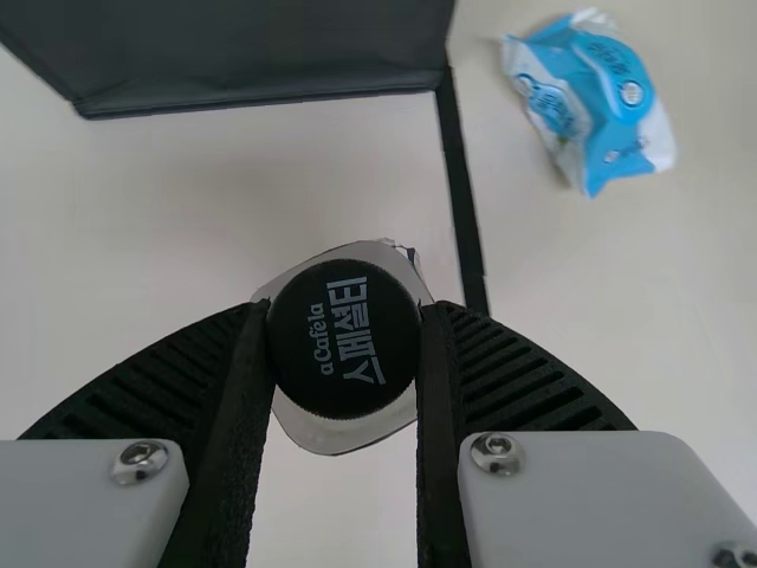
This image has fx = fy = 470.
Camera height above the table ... 33.5 cm
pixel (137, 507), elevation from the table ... 27.4 cm
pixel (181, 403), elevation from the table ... 25.1 cm
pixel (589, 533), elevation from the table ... 27.8 cm
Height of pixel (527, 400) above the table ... 25.3 cm
